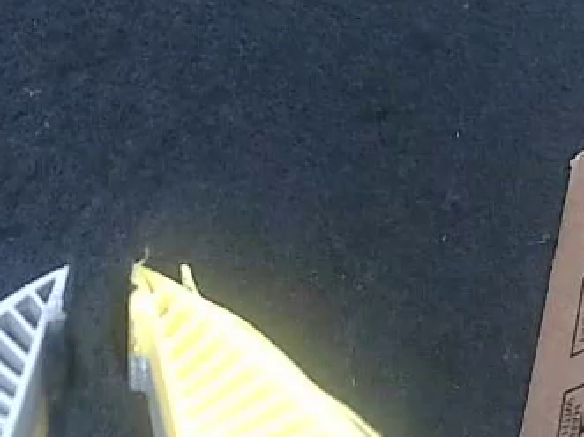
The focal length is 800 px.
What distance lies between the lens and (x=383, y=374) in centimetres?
19.2

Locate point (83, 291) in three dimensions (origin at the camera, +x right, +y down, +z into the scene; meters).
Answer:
(-0.046, 0.017, 0.175)

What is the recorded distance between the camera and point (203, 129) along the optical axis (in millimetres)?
206

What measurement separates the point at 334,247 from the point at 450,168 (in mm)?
45

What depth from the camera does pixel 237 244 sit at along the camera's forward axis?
194 millimetres

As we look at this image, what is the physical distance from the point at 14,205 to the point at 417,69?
12.4 centimetres

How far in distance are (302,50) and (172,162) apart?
0.185 feet

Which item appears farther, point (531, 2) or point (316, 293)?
point (531, 2)

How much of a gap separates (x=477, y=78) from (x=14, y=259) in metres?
0.145

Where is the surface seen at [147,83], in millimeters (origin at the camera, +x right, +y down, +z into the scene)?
(-38, -35, 206)

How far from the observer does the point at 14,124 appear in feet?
0.617

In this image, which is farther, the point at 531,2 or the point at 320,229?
the point at 531,2

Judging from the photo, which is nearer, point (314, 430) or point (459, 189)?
point (314, 430)

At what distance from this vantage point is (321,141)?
216mm

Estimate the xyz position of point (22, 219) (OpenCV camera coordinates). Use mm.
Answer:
(-62, 0, 178)

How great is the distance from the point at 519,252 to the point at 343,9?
0.280 ft

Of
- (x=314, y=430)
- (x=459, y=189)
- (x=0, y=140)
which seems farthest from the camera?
(x=459, y=189)

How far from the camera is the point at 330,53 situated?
232 millimetres

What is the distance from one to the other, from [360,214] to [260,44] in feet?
0.185

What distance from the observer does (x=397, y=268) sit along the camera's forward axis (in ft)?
0.676

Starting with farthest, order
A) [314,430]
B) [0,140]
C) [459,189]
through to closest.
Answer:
1. [459,189]
2. [0,140]
3. [314,430]

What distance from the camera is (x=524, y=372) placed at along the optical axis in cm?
20.5

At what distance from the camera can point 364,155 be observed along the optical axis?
21.9 cm
